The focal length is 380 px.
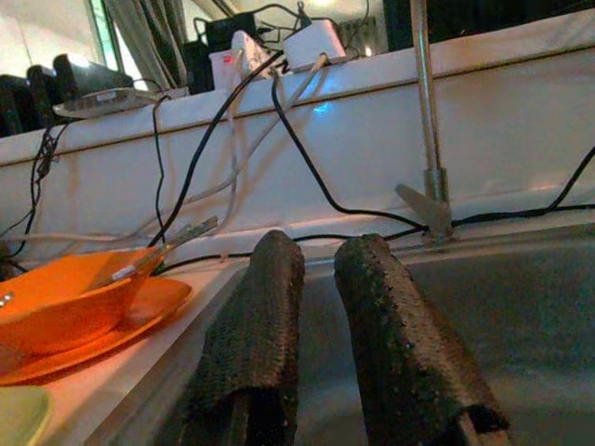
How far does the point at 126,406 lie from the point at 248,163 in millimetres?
331

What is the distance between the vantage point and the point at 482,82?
0.453 meters

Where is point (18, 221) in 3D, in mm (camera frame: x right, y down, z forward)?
(-440, 3, 585)

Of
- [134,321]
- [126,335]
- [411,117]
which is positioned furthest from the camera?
[411,117]

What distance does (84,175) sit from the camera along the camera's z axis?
0.546 metres

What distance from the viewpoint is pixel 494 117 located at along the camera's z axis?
46.0 cm

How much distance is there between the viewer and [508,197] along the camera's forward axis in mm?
477

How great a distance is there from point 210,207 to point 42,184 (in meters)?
0.271

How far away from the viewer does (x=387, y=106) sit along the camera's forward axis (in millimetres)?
461

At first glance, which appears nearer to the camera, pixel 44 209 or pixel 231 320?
pixel 231 320

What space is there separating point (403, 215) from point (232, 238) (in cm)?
23.7

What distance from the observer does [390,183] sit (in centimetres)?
47.8

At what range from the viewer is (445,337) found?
0.062 m

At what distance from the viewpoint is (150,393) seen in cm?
24.8

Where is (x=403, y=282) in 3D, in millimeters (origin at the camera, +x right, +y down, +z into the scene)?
(22, 13, 74)

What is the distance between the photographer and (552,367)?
40.6 centimetres

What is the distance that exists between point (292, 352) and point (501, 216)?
19.22 inches

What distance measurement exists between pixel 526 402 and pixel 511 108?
1.119 feet

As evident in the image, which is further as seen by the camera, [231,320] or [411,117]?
[411,117]

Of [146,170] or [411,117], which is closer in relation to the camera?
[411,117]

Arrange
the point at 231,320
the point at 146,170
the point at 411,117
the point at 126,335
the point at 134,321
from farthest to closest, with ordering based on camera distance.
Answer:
the point at 146,170 > the point at 411,117 > the point at 134,321 > the point at 126,335 > the point at 231,320

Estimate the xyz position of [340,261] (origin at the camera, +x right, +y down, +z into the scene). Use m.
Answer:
(0.012, 0.011, 0.099)

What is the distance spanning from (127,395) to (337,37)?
41.7 centimetres
